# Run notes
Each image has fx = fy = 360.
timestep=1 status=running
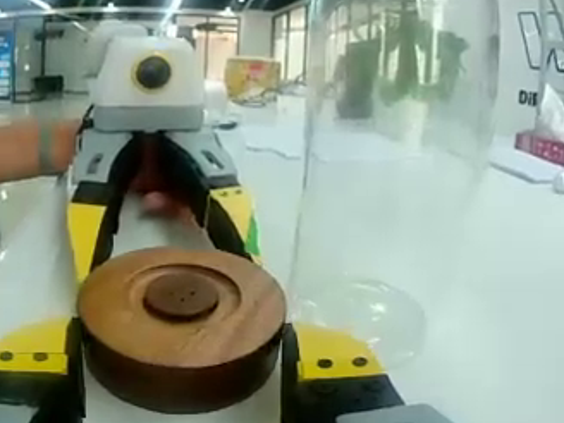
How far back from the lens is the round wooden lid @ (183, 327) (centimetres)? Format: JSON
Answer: {"estimate_cm": 10.2}
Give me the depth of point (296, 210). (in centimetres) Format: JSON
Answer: {"estimate_cm": 30.1}
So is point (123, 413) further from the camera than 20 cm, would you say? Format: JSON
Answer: {"estimate": false}
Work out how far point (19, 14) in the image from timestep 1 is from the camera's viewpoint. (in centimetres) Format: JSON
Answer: {"estimate_cm": 383.8}
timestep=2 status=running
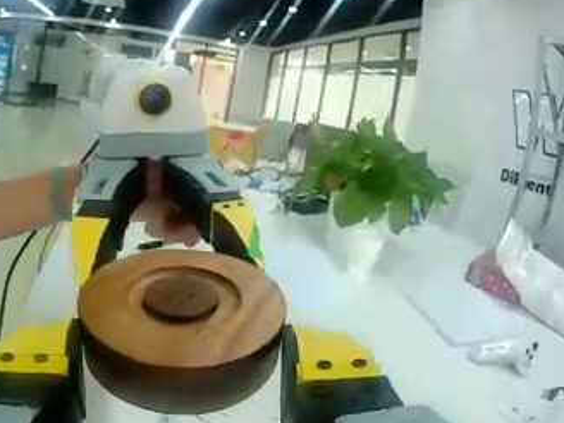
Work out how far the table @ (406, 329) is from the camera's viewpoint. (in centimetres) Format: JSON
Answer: {"estimate_cm": 55.6}
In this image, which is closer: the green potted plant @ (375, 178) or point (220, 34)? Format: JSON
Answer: {"estimate": "green potted plant @ (375, 178)"}
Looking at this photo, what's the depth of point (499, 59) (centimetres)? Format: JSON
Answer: {"estimate_cm": 254.2}
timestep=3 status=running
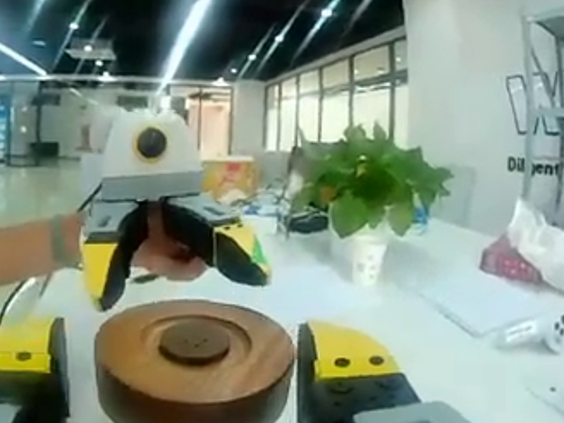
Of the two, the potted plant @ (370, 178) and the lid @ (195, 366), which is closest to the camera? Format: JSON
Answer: {"estimate": "lid"}
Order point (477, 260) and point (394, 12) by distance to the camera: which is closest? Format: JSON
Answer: {"estimate": "point (477, 260)"}
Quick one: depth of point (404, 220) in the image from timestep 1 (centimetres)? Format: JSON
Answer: {"estimate_cm": 11.9}
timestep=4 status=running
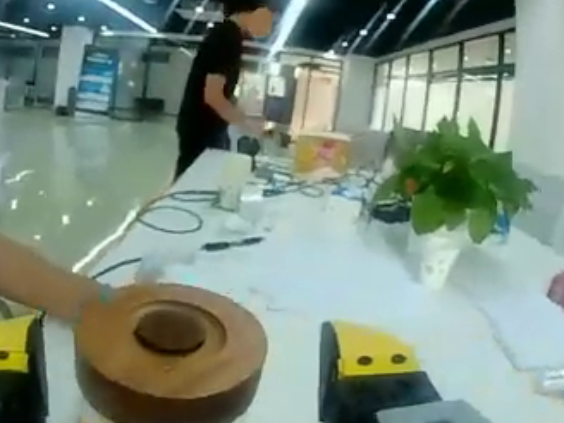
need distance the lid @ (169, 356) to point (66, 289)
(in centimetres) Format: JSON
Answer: {"estimate_cm": 29.9}
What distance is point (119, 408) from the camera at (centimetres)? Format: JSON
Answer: {"estimate_cm": 10.1}
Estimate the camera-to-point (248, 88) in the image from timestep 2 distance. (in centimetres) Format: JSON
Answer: {"estimate_cm": 543.5}
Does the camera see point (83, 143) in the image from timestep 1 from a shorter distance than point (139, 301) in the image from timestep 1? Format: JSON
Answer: {"estimate": false}
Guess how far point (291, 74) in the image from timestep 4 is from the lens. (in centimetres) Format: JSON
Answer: {"estimate_cm": 524.3}
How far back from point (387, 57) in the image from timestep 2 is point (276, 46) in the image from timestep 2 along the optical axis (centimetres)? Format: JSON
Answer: {"estimate_cm": 96.8}
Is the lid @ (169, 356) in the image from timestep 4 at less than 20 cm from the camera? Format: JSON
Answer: {"estimate": true}
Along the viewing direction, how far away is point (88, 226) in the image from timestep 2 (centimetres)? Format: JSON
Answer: {"estimate_cm": 16.8}
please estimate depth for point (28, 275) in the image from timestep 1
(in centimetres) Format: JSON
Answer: {"estimate_cm": 15.3}
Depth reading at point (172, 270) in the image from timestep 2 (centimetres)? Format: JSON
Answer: {"estimate_cm": 12.3}
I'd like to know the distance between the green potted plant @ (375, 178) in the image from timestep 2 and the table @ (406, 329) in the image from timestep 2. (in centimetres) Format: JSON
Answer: {"estimate_cm": 34.3}
